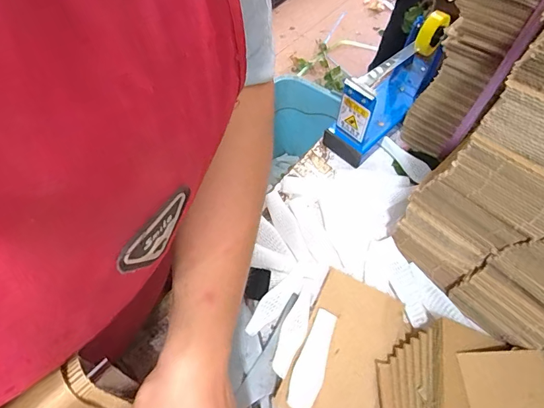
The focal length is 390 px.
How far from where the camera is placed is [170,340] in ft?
0.85

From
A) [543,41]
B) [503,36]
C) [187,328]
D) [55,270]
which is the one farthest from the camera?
[503,36]

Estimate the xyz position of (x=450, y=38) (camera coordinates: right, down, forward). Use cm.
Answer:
(18.0, -16.8, 37.6)

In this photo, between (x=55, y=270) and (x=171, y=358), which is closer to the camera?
(x=55, y=270)

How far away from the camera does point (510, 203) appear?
28.1cm

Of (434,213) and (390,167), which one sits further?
(390,167)

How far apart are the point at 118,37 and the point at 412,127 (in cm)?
44.0

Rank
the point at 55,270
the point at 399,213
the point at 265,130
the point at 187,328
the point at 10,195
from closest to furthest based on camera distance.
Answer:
1. the point at 10,195
2. the point at 55,270
3. the point at 187,328
4. the point at 265,130
5. the point at 399,213

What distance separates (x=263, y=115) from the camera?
286mm

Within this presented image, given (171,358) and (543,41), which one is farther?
(171,358)

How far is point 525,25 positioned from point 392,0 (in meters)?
2.27

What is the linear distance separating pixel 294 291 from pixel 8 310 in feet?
1.01

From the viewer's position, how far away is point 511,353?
0.37 meters

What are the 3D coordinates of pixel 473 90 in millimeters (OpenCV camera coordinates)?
(213, -122, 399)

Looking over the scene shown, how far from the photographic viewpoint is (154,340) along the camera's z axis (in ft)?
1.32

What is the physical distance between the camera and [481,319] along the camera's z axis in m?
0.39

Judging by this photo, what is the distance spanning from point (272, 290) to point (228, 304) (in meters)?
0.14

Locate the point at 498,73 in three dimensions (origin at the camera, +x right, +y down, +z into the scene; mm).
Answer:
(220, -128, 366)

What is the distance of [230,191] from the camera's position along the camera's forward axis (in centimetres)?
27.0

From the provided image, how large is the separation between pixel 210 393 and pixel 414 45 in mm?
430

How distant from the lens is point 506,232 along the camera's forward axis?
306 millimetres

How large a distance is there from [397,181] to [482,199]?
0.620ft

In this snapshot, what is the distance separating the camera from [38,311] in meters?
0.14
